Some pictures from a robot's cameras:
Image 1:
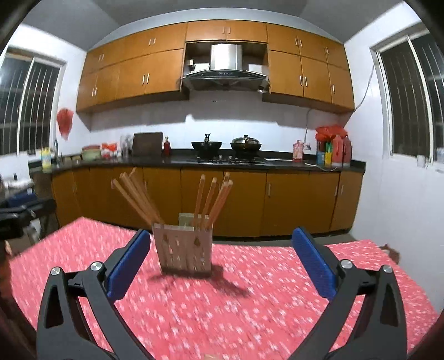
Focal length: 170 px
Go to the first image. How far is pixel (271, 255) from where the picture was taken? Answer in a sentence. Pixel (271, 255) sits about 0.45 m away.
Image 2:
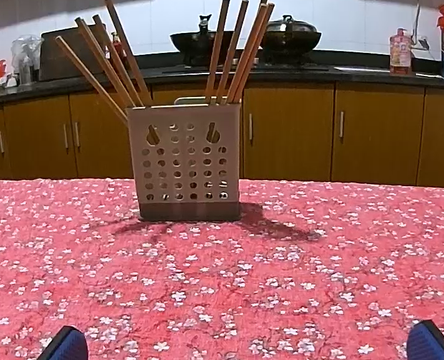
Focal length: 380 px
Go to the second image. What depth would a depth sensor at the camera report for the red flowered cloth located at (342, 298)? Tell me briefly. Maybe 0.30 m.
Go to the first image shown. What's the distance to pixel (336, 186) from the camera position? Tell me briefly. Depth: 1.44 m.
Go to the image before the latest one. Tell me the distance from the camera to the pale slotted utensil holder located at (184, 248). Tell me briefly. Roughly 0.34 m from the viewpoint.
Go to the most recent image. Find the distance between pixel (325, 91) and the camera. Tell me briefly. About 1.51 m.
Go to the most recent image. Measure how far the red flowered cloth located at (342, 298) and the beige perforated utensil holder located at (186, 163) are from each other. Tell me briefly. Straight line: 0.24 m.
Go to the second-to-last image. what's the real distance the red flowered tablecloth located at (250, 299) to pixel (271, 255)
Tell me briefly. Around 0.18 m.
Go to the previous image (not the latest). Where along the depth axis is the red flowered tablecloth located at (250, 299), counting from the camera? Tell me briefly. Approximately 0.29 m.
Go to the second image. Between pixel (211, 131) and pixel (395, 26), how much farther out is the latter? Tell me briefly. Close to 1.47 m.
